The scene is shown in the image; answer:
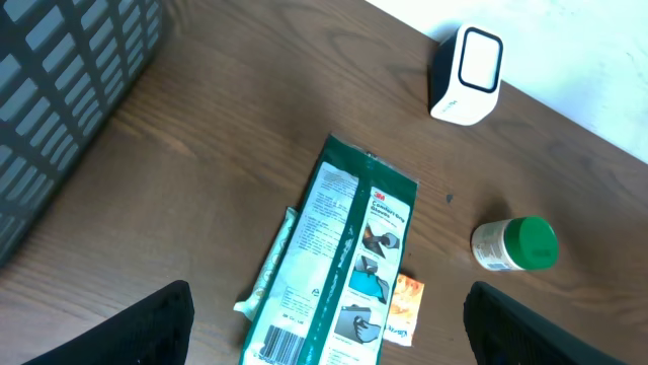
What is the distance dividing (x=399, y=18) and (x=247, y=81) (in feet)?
0.96

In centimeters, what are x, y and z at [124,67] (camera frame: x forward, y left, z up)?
(29.4, 18.3, 10.4)

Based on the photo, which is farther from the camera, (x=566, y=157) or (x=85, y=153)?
(x=566, y=157)

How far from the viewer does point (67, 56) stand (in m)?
0.20

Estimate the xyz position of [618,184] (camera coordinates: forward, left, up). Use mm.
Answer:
(644, -578, -2)

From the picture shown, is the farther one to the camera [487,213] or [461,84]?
[487,213]

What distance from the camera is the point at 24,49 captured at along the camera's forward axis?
0.17 meters

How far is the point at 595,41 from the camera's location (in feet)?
1.59

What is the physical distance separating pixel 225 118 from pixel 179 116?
51mm

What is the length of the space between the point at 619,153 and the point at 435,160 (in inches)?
18.78

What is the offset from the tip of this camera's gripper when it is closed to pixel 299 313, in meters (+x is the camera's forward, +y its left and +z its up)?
(0.229, 0.026, -0.095)

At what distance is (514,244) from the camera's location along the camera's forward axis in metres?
0.40

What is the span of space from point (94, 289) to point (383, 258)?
11.56 inches

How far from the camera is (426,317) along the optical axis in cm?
42.1

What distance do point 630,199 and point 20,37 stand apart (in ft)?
2.96

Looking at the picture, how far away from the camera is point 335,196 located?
1.288 ft

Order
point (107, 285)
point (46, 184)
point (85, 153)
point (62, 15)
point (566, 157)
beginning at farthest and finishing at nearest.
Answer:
1. point (566, 157)
2. point (85, 153)
3. point (107, 285)
4. point (46, 184)
5. point (62, 15)

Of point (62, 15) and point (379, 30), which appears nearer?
point (62, 15)

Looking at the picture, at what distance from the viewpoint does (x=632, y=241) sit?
0.61 m

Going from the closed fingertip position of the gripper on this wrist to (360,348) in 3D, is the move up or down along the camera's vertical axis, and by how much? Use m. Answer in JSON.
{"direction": "down", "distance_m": 0.134}

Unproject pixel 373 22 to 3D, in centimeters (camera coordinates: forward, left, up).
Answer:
(52.3, -7.5, 25.6)

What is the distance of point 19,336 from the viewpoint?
280 millimetres

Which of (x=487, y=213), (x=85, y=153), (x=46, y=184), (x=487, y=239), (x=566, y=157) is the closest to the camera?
(x=46, y=184)

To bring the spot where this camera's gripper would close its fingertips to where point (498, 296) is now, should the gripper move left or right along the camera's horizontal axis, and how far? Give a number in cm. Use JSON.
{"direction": "right", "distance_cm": 4.4}

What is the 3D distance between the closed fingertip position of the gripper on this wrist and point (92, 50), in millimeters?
245

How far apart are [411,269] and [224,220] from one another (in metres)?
0.24

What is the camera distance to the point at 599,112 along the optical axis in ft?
1.99
